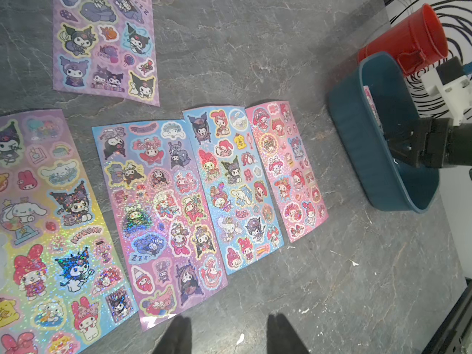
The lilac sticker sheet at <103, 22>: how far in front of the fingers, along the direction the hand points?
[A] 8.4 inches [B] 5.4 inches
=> [A] 8.4 inches
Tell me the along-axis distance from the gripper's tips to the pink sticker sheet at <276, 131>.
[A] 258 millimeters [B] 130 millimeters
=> [A] 258 millimeters
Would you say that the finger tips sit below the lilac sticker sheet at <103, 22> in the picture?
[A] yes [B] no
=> [A] yes
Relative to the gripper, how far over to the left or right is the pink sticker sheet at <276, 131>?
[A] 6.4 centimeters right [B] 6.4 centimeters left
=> [A] 6.4 centimeters right
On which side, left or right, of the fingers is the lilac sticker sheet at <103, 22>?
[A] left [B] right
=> [A] left
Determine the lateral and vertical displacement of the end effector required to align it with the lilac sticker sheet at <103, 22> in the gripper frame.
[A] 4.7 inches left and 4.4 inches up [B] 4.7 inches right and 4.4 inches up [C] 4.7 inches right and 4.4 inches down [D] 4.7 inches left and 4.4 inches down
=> [A] 4.7 inches left and 4.4 inches up
